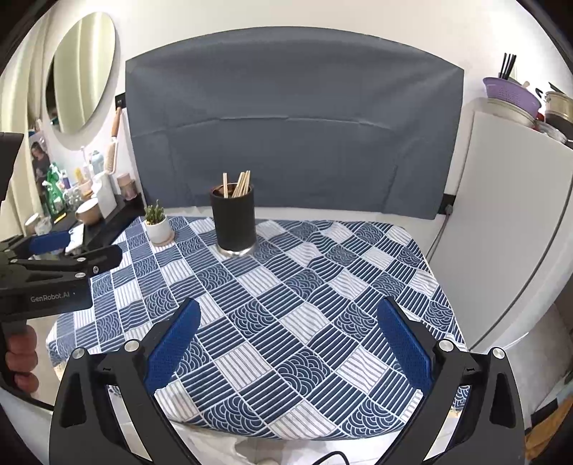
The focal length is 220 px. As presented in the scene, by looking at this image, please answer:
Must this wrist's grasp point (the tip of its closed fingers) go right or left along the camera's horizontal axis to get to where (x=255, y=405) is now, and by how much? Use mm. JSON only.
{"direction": "left", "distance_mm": 48}

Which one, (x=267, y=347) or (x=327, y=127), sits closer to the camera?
(x=267, y=347)

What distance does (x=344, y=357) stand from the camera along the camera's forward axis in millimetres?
340

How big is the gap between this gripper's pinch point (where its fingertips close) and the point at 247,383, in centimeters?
27.0

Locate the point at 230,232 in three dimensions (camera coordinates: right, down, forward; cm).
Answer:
(-13.4, -1.4, 52.4)

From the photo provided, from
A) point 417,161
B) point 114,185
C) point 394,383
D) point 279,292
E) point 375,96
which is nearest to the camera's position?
point 394,383

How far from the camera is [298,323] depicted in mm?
403

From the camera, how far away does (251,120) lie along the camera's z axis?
0.585 metres

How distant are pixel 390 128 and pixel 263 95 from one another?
399 millimetres

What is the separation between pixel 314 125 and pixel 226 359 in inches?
24.73

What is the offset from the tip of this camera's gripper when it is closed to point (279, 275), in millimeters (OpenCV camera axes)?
(-14, 51, 377)

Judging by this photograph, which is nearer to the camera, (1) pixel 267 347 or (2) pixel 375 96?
(1) pixel 267 347

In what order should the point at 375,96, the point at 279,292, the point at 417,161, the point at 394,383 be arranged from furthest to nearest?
the point at 417,161, the point at 375,96, the point at 279,292, the point at 394,383

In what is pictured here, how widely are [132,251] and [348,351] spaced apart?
0.631 meters

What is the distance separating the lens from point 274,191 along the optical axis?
723mm

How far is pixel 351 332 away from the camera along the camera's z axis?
0.380m

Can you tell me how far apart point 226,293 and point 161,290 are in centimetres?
16.0

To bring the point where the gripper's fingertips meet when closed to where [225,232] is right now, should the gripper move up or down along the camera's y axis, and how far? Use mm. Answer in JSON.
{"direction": "up", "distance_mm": 49}

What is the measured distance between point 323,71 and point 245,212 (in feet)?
1.505

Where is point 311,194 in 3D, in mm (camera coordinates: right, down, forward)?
(87, -146, 720)

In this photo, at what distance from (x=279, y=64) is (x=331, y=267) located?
1.898 ft

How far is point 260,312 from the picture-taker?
421mm

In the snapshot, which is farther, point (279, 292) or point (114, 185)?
point (114, 185)

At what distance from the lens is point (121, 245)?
1.873 ft

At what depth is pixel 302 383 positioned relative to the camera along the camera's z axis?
302 millimetres

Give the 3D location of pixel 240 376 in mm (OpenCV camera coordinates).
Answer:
(-74, 229, 306)

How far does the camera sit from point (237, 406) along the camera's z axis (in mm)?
264
